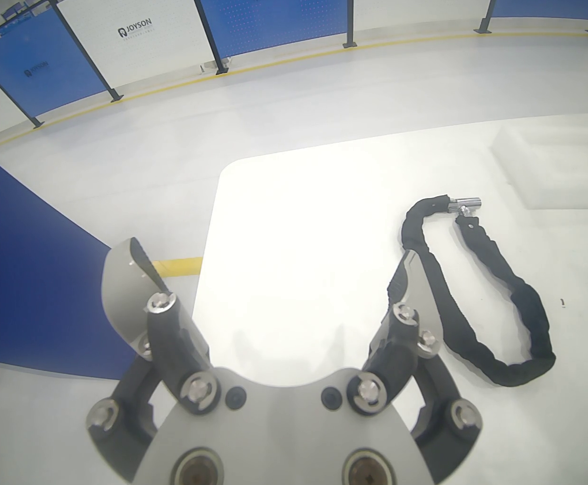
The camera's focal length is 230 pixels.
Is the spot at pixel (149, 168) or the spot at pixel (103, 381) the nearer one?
The spot at pixel (103, 381)
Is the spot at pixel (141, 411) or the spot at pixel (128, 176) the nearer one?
The spot at pixel (141, 411)
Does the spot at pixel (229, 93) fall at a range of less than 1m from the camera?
No
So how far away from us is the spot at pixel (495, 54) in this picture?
Around 2.0m
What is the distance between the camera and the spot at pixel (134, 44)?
Around 2.1m
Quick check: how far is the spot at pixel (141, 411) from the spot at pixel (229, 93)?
Around 2.7m
